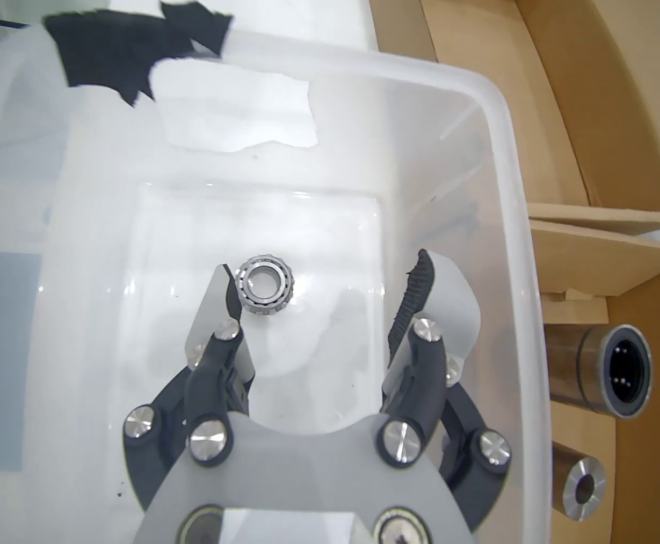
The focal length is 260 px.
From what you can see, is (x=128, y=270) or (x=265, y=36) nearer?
(x=265, y=36)

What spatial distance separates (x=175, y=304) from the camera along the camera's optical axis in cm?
15.4

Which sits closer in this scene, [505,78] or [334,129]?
[334,129]

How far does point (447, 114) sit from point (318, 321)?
134 mm

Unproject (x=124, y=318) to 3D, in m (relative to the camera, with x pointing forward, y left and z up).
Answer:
(0.147, 0.124, -0.029)

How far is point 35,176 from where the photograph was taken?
130mm

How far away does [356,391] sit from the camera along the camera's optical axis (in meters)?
0.168

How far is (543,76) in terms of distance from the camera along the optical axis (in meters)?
0.254

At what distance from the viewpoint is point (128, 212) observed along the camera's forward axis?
0.513 ft

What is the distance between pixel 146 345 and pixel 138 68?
5.56 inches

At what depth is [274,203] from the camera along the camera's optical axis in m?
0.178

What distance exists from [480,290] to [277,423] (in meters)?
0.136

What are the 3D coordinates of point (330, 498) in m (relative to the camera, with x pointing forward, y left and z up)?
(0.050, 0.000, -0.045)

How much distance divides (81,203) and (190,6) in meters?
0.143

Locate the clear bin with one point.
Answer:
(511,169)

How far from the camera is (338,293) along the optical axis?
0.176m

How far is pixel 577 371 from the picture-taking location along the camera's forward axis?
0.438 feet

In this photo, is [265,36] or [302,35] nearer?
[265,36]
